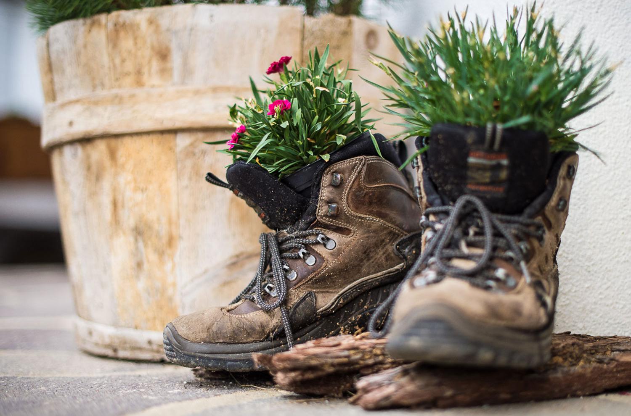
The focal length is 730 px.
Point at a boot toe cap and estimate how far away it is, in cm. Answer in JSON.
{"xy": [221, 326], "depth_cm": 66.1}
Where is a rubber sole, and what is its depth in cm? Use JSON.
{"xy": [301, 335], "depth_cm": 67.1}
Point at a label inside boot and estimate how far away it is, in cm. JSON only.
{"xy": [487, 172], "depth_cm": 55.7}
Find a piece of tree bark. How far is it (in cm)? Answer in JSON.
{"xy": [327, 364], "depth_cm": 58.7}
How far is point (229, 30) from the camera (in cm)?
77.9
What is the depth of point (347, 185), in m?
0.682
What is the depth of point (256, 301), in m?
0.671
